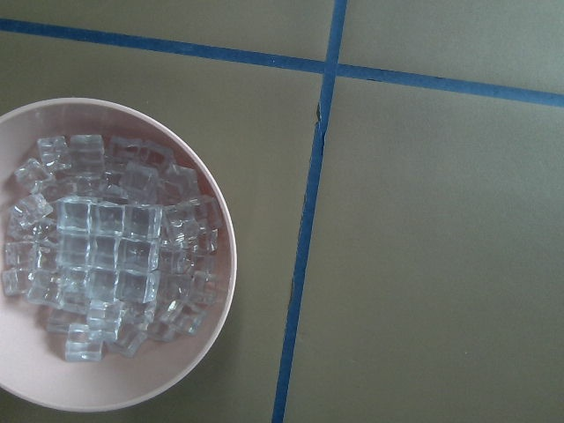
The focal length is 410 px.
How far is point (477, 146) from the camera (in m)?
0.34
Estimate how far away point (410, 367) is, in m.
0.35
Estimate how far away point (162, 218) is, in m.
0.30
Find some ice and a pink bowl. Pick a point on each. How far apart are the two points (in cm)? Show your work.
Ice: pixel (32, 174), depth ≈ 30.0 cm
Pink bowl: pixel (36, 374), depth ≈ 28.6 cm
Offset across the image ≈ 14.3 cm
Depth offset = 30.0 - 28.6 = 1.4 cm
Straight-line distance = √(offset across the image² + depth offset²) = √(14.3² + 1.4²) = 14.4 cm
